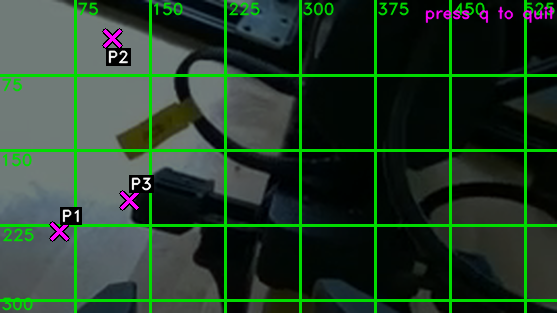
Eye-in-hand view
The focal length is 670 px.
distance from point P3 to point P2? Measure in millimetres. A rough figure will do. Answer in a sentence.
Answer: My estimate is 238 millimetres.
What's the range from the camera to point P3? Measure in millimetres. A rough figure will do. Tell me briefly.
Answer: Around 467 millimetres.
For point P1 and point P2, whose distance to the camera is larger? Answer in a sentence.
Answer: Point P2 is deeper.
